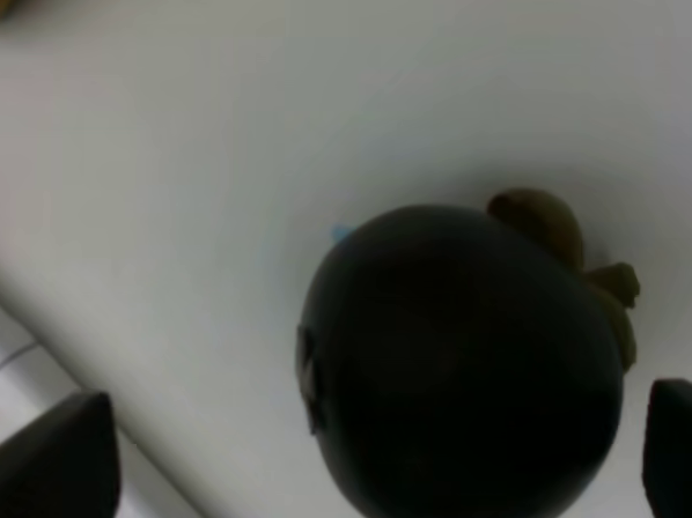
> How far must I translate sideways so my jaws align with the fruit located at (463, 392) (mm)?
Around 12 millimetres right.
